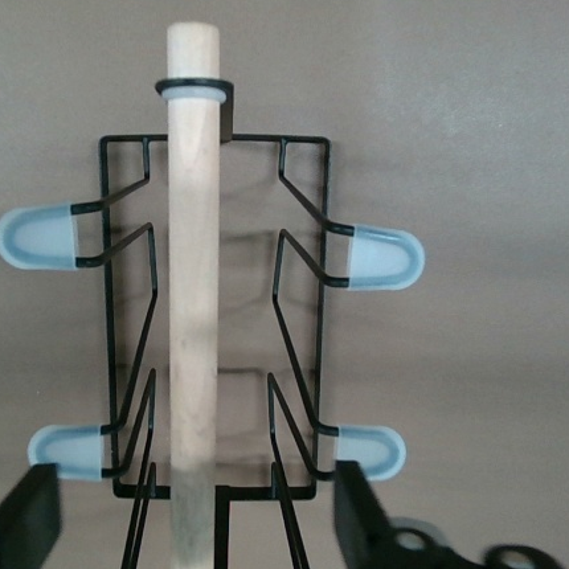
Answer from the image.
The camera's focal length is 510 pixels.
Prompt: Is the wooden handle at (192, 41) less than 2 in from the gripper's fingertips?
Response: no

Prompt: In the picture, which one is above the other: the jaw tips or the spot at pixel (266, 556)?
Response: the jaw tips

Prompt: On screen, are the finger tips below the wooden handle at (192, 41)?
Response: yes

